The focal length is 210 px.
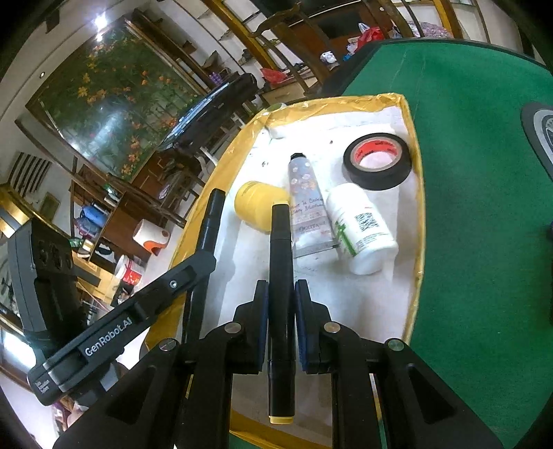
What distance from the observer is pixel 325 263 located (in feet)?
0.48

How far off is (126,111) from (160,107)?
46.6cm

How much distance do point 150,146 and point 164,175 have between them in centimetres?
50.9

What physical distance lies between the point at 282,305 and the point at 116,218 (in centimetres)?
255.1

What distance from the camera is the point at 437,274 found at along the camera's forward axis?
0.332ft

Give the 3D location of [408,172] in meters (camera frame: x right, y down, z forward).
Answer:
(0.103, -0.049, 0.140)

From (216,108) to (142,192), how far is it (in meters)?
0.80

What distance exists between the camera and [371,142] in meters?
0.16

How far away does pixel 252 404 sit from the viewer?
0.380ft

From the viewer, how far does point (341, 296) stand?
12.8cm

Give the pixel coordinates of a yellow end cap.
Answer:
(281, 421)

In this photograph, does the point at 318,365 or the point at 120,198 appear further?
the point at 120,198

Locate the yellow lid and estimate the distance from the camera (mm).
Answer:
[260,207], 171 mm

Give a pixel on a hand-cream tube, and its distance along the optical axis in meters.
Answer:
(308,203), 0.163 meters

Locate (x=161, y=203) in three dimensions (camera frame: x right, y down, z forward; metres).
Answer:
(-0.868, -0.231, 1.421)

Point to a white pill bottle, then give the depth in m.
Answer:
[359,228], 0.113 m

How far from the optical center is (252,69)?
2.15 meters

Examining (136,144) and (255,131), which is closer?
(255,131)

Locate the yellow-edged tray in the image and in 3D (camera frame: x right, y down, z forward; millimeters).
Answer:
(416,193), at (103, -30, 130)

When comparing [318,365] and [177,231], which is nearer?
[318,365]

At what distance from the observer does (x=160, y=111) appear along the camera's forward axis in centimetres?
209.6

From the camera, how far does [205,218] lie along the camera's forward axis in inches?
6.51
